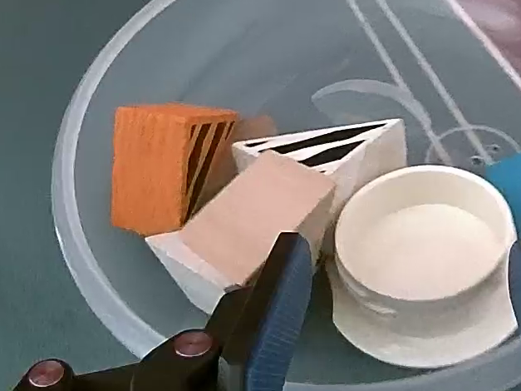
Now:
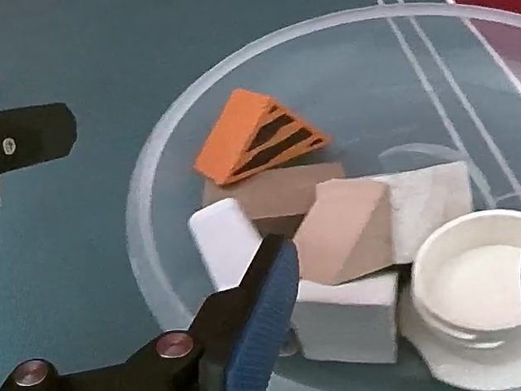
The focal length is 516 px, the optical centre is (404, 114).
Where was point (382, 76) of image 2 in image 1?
[312, 10]
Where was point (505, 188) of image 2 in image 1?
[449, 122]
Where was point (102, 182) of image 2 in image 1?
[32, 158]
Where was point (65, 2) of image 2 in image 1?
out of view
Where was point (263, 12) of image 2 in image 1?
out of view
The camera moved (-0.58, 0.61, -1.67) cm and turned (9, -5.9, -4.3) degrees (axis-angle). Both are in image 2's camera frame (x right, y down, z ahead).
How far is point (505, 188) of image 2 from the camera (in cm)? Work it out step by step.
In image 1: (449, 122)
Lens distortion: small
Corrected for the turn = (449, 122) rotated by (-9, 5.9, 4.3) degrees = (501, 210)
Parallax in y = 210 - 188 = 22 px
Pixels from centre = 210 - 114 = 96 px
Depth = (focal length × move down - pixels from centre × move ahead) / parallax = (516 × 0.61 - 96 × (-1.67)) / 22 = (314.76 - (-160.32)) / 22 = 475.08 / 22 = 21.6 cm
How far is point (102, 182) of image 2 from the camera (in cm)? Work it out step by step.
In image 1: (32, 158)
Lens distortion: too large to triangulate
Depth ≈ 22.8 cm
